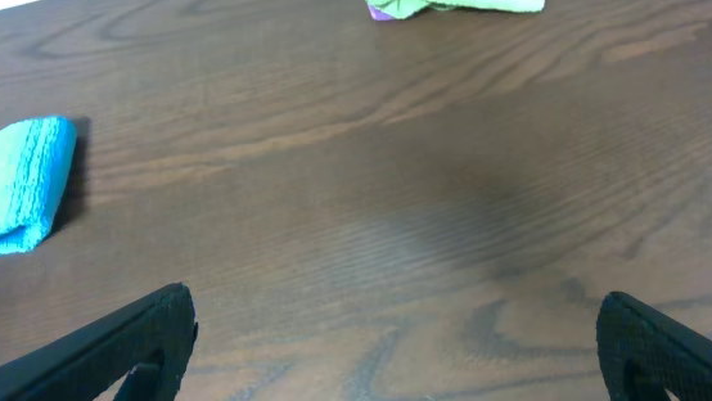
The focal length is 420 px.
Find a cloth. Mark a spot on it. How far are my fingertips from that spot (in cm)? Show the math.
Where the fingertips would meet: at (391, 321), depth ≈ 9.5 cm
Cloth: at (28, 149), depth ≈ 37.4 cm
Forward = object depth - fingertip depth = 37.4 - 9.5 = 27.9 cm
Right of the fingertips ≈ -32.9 cm
Down from the fingertips ≈ -5.1 cm
Straight-line distance = √(forward² + right² + down²) = √(27.9² + (-32.9)² + (-5.1)²) = 43.4 cm
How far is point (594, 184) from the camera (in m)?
0.343
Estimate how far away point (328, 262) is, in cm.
33.3
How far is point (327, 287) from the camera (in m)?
0.323
